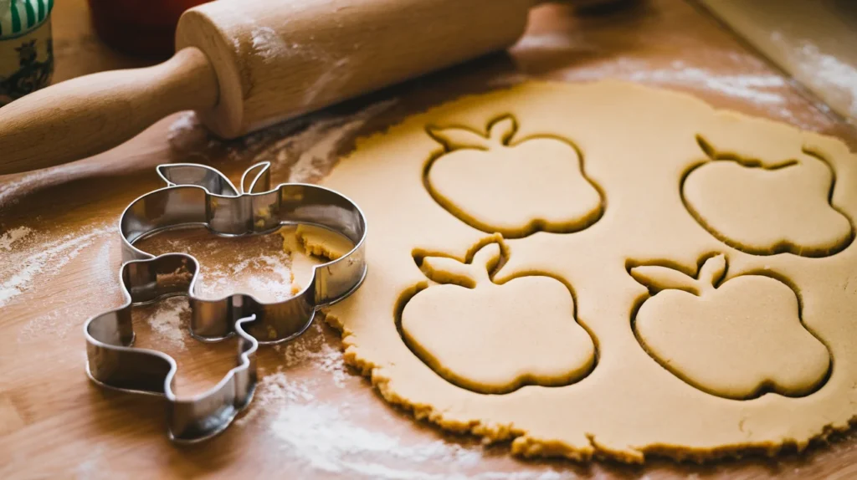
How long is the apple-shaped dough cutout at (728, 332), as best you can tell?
8.0 cm.
